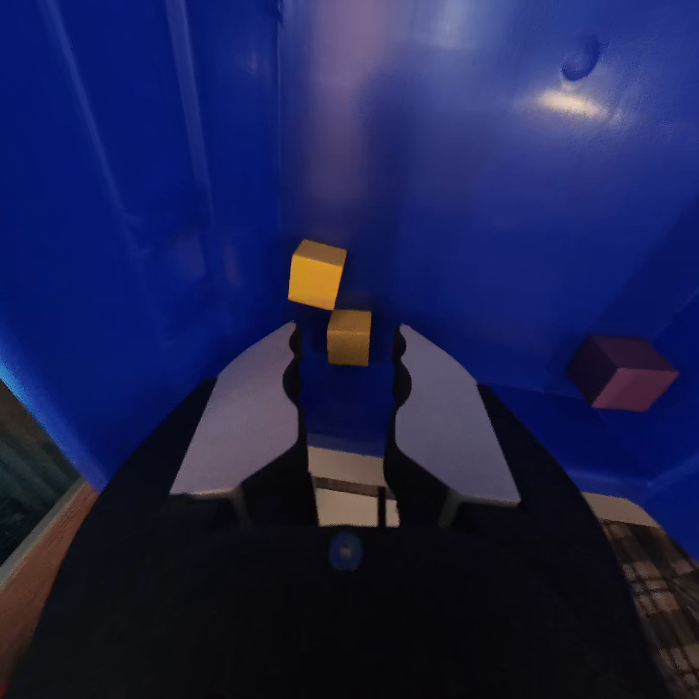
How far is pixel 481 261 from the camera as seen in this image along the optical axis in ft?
0.42

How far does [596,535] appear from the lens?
5.6 centimetres

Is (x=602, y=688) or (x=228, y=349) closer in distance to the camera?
(x=602, y=688)

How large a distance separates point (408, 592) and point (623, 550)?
1.468ft

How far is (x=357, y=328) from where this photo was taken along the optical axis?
0.442 ft

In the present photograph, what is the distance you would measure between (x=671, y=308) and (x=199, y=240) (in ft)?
0.63

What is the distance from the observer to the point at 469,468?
0.07 m

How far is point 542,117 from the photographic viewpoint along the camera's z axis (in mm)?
97

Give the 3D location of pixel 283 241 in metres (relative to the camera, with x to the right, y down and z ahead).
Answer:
(-0.029, -0.048, 0.131)

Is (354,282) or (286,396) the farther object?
(354,282)

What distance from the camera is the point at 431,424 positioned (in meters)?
0.08

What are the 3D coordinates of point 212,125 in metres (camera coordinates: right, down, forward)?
(-0.034, -0.056, 0.073)

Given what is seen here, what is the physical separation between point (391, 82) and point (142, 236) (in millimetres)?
92

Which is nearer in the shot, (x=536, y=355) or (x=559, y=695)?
(x=559, y=695)

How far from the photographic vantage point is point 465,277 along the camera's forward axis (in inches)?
5.22

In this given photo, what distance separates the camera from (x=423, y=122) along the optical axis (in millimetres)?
101

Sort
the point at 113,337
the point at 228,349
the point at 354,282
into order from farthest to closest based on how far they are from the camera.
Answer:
the point at 354,282, the point at 228,349, the point at 113,337

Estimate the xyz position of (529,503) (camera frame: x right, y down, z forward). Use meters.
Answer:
(0.038, 0.032, 0.061)

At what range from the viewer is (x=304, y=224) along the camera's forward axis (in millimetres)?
125

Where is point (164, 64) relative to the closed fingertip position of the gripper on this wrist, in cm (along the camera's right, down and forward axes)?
(-3.5, -4.5, -8.7)

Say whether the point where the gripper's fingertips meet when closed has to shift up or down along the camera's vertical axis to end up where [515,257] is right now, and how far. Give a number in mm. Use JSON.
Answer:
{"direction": "up", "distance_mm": 29}

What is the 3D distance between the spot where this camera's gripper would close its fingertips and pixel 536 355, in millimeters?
101

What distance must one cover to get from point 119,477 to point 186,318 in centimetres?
4.0

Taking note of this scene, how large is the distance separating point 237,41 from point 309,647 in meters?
0.12

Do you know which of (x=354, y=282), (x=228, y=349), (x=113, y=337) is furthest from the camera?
(x=354, y=282)

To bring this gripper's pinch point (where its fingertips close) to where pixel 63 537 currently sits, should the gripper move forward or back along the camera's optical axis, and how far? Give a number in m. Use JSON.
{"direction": "forward", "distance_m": 0.143}

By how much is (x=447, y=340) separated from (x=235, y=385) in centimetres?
10.9
